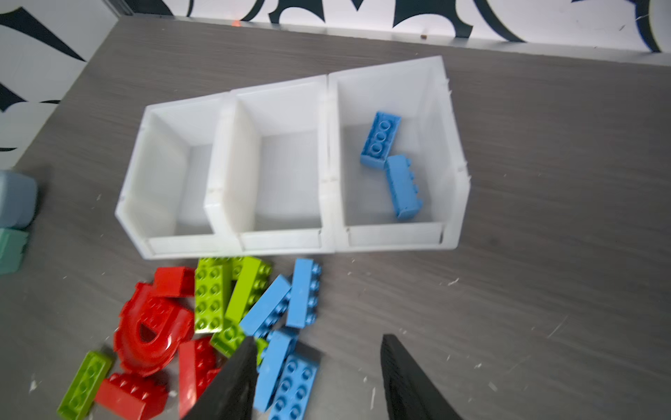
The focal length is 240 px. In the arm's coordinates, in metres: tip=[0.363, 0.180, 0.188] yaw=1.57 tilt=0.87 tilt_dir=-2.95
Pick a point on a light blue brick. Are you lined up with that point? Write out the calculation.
Light blue brick: at (271, 307)
Spot straight below the gripper: (355, 324)
Offset right in the picture ≈ -0.084 m
Offset up in the picture ≈ 0.017 m
Picture right, in the arm's axes = (cos(yaw), sin(yaw)) = (cos(1.57), sin(1.57)) = (0.001, 1.000)
Picture up, in the arm's axes = (-sin(yaw), cos(yaw)) = (-1.000, 0.001)
Move = offset right × picture right + offset up × picture up = -0.084 × (0.001, 1.000) + 0.017 × (-1.000, 0.001) = (-0.017, -0.084) m
Goal = tip + move = (0.363, 0.180) + (-0.017, -0.084) = (0.346, 0.096) m
Distance to move = √((-0.017)² + (-0.084)²) = 0.086 m
Lined up (within 0.02 m)? 0.086 ≥ 0.02, so no
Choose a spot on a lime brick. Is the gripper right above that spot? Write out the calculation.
Lime brick: at (213, 272)
Spot straight below the gripper: (355, 324)
Offset right in the picture ≈ -0.147 m
Offset up in the picture ≈ 0.051 m
Picture right, in the arm's axes = (cos(yaw), sin(yaw)) = (cos(1.57), sin(1.57)) = (0.001, 1.000)
Picture up, in the arm's axes = (-sin(yaw), cos(yaw)) = (-1.000, 0.001)
Move = offset right × picture right + offset up × picture up = -0.147 × (0.001, 1.000) + 0.051 × (-1.000, 0.001) = (-0.051, -0.147) m
Goal = tip + move = (0.363, 0.180) + (-0.051, -0.147) = (0.312, 0.033) m
Distance to move = √((-0.051)² + (-0.147)²) = 0.156 m
Lined up (within 0.02 m)? 0.156 ≥ 0.02, so no
